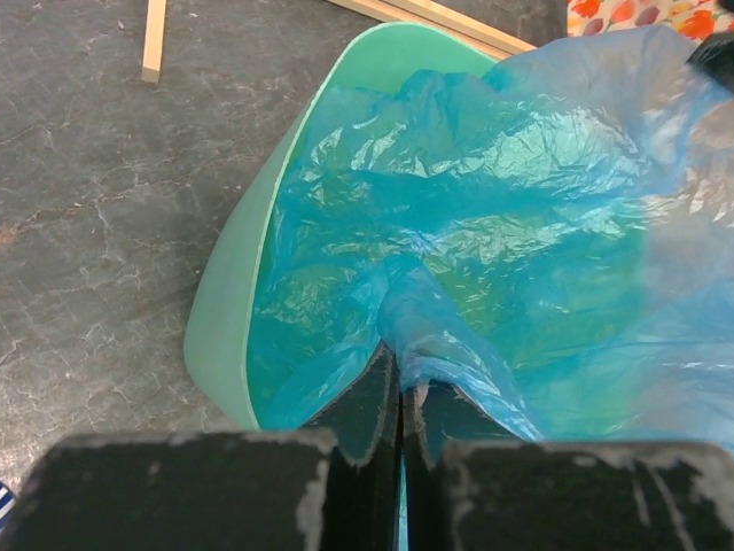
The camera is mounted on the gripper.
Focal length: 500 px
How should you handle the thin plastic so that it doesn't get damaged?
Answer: I should pull it slowly and gently, since thin plastic can tear or snag.
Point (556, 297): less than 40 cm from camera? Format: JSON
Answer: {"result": true}
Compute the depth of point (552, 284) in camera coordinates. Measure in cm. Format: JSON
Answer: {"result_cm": 22.7}
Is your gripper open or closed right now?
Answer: It is closed, pinching part of the blue plastic bag.
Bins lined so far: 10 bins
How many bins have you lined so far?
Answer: 10 bins
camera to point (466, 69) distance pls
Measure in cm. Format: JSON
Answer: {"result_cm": 24.2}
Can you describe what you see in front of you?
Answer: I see a green bin standing on a dark grey, cracked-looking floor, with a thin translucent blue plastic bag spread over and inside it. My gripper is at the bottom of the view, with part of the bag between its fingertips. Some light wooden strips and a patch of orange floral pattern are visible near the top.
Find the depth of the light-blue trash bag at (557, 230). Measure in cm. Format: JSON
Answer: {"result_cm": 22.9}
